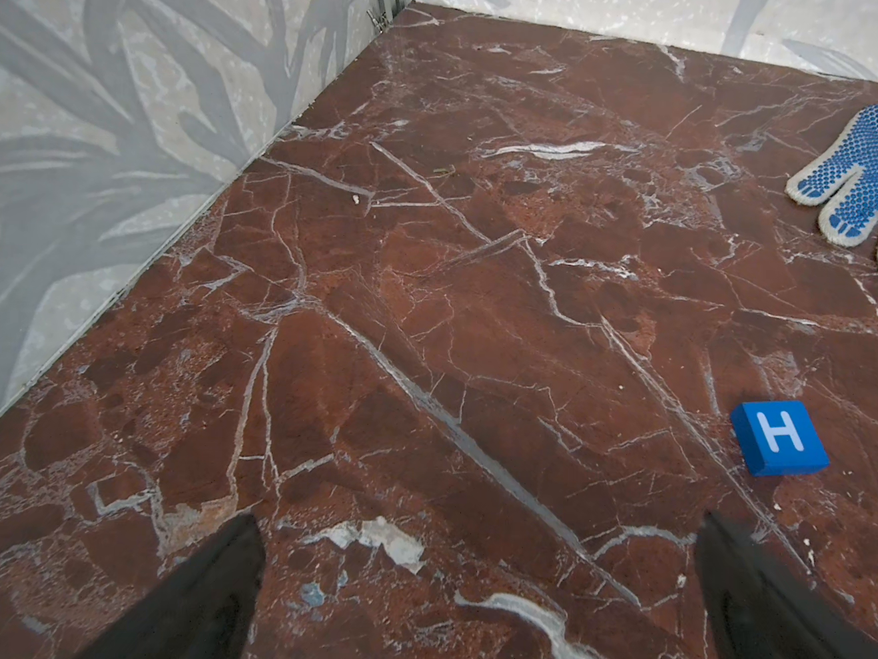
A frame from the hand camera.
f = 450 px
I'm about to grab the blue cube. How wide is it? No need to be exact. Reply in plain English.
The width across the blue cube works out to 3cm.

